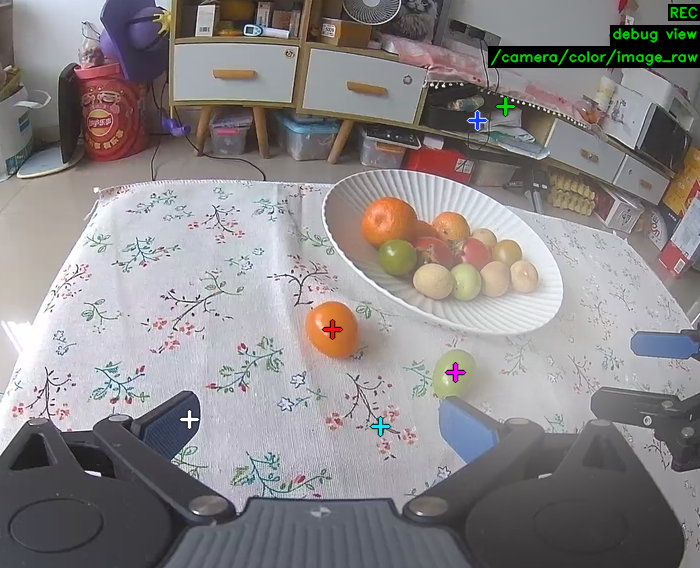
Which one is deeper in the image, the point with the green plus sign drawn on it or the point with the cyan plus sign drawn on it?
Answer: The point with the green plus sign drawn on it
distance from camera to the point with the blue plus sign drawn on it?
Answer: About 1129 millimeters
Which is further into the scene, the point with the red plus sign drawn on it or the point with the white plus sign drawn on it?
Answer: The point with the red plus sign drawn on it
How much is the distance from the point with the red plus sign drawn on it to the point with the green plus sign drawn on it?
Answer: About 1263 millimeters
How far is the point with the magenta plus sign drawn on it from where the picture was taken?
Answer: About 213 millimeters
